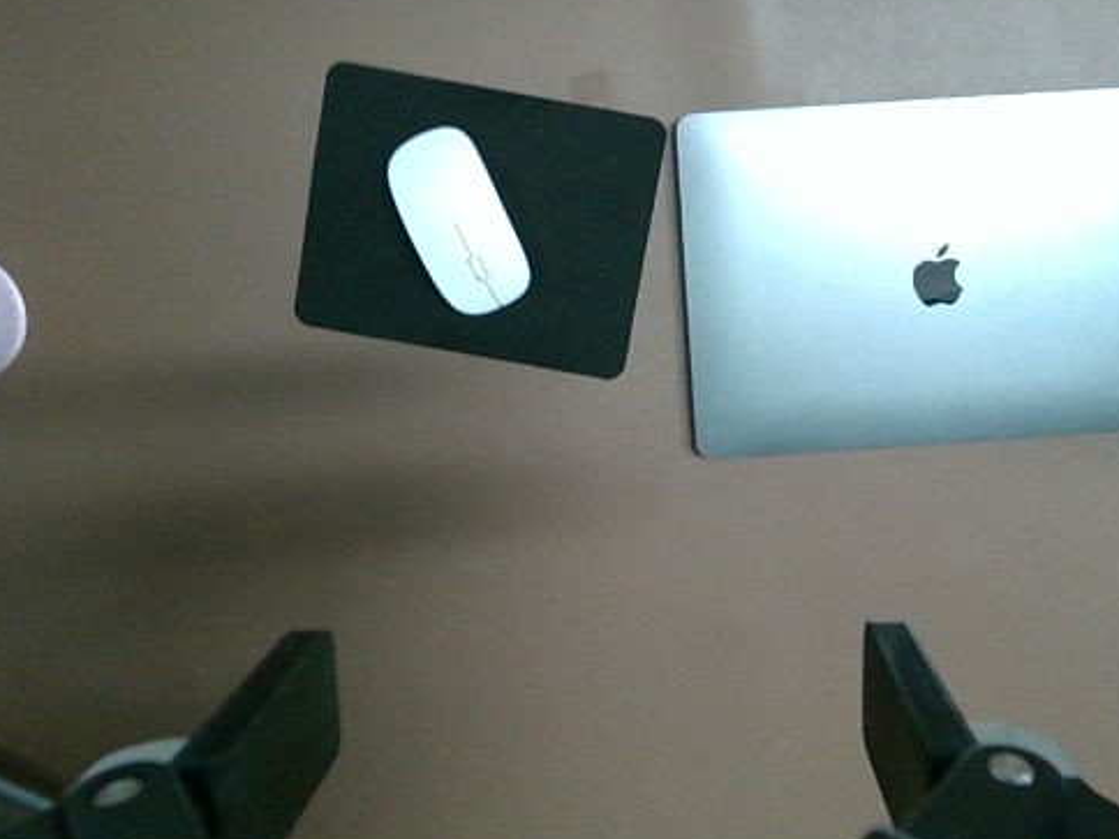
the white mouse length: 11.2 centimetres
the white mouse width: 5.6 centimetres
